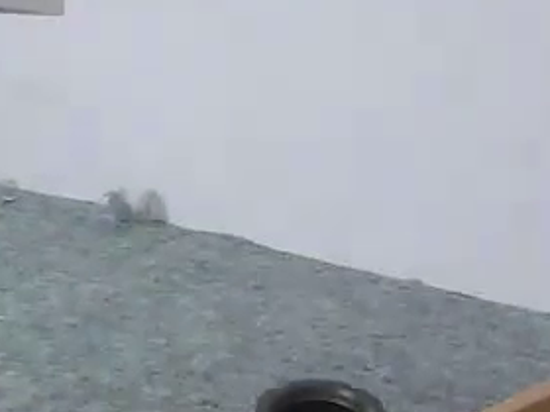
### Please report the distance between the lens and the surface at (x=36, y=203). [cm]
54.9 centimeters.

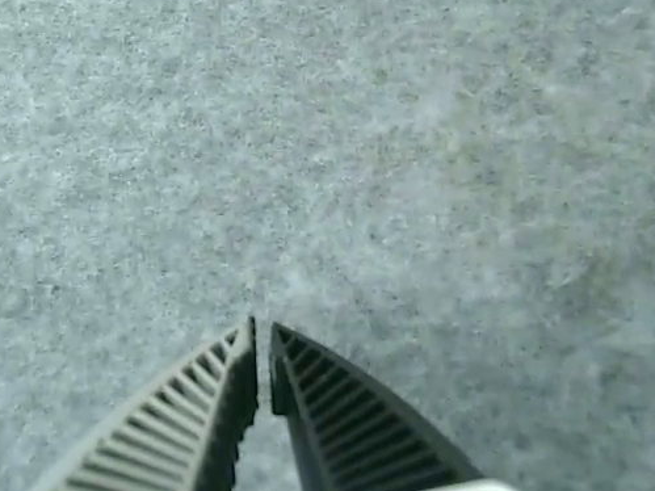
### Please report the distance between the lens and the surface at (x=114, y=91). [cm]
22.0 centimeters.

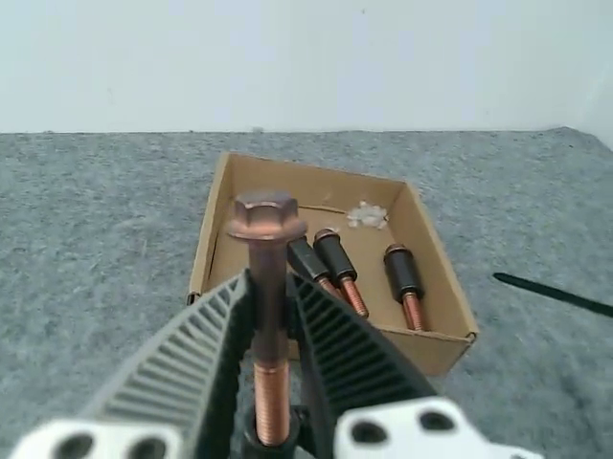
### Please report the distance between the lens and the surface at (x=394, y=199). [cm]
35.6 centimeters.

